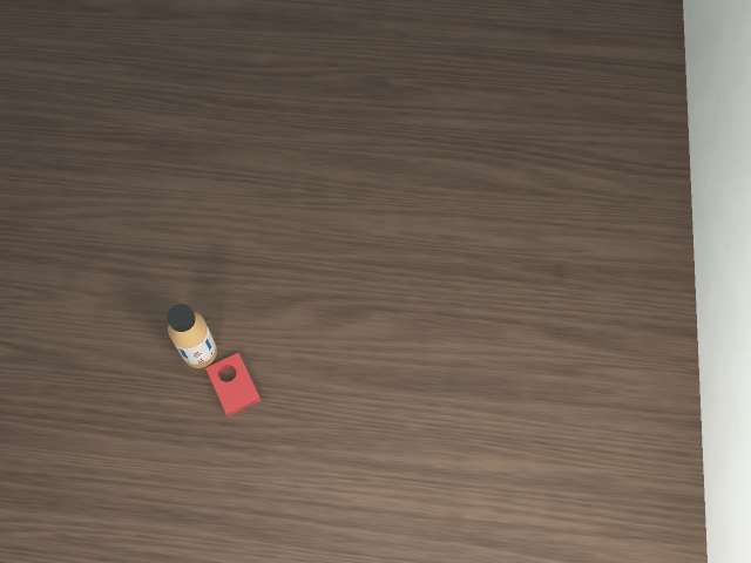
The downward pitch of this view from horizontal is 65 degrees.
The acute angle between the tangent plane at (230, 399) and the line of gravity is 90 degrees.
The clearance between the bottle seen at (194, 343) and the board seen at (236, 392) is 0.6 cm.
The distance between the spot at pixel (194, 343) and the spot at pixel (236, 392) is 9.0 cm.
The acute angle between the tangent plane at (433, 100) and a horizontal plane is 0 degrees.
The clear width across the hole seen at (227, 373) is 2.3 cm.
